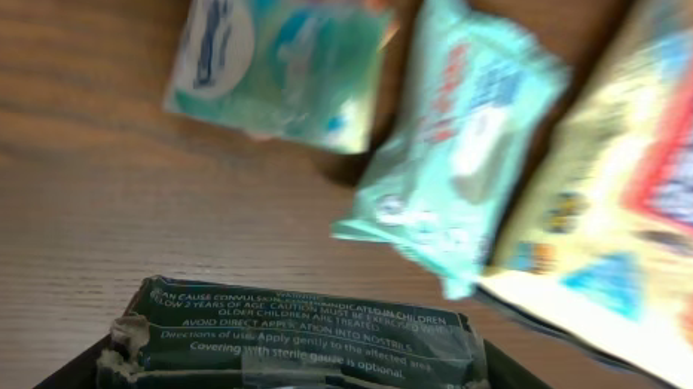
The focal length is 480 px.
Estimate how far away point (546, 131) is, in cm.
23.9
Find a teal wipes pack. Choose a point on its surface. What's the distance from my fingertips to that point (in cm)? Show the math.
Where the fingertips would meet: at (279, 361), depth ~ 9.5 cm
Teal wipes pack: at (484, 86), depth ~ 19.7 cm
Ahead = object depth - fingertip depth = 19.7 - 9.5 = 10.2 cm
Right of the fingertips ~ 8.3 cm
Down from the fingertips ~ -7.7 cm
Distance = sqrt(ahead**2 + right**2 + down**2) = sqrt(10.2**2 + 8.3**2 + (-7.7)**2) = 15.2 cm
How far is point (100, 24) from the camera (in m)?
0.20
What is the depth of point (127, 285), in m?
0.22
